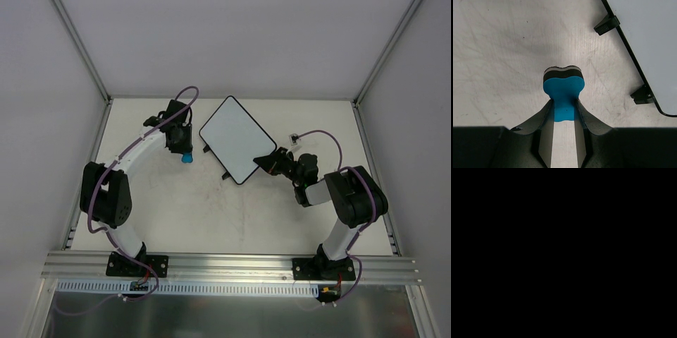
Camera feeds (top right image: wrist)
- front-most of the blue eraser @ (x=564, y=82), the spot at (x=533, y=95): The blue eraser @ (x=564, y=82).
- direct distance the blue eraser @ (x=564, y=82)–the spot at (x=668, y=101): 8 in.
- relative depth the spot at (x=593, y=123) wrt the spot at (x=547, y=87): -2 in.
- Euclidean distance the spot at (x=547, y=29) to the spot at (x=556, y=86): 5 in.
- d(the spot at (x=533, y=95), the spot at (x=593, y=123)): 7 in.
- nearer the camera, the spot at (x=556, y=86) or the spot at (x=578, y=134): The spot at (x=578, y=134).
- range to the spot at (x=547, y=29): 8 in.
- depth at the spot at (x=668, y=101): 9 in.
